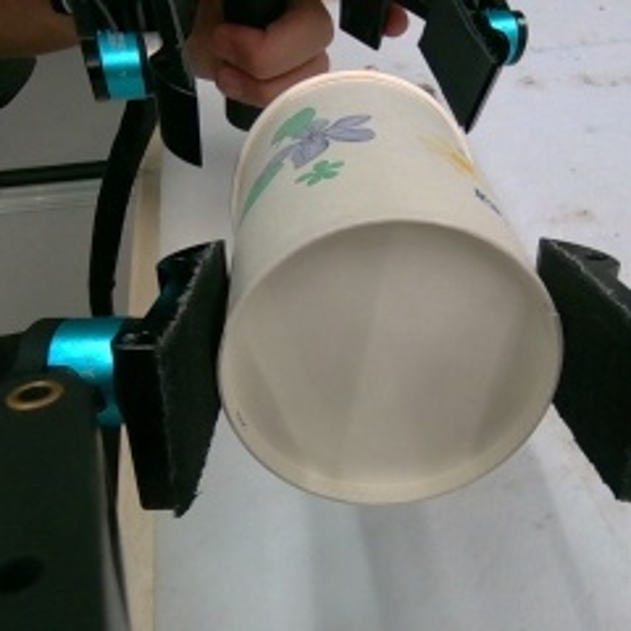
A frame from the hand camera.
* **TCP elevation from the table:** 93 mm
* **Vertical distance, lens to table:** 181 mm
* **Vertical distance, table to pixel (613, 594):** 0 mm
